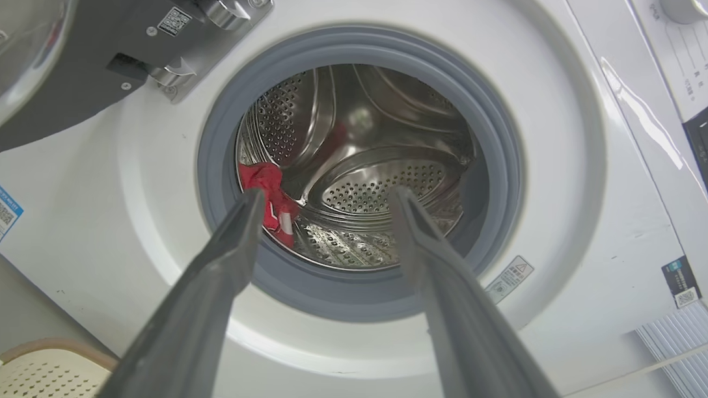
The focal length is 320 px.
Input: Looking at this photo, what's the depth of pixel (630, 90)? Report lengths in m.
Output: 0.268
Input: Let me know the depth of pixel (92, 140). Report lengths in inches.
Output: 12.4
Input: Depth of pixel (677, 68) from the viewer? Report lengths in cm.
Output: 26.4
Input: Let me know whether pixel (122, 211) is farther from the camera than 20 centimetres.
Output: Yep
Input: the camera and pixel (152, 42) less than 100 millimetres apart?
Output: Nope
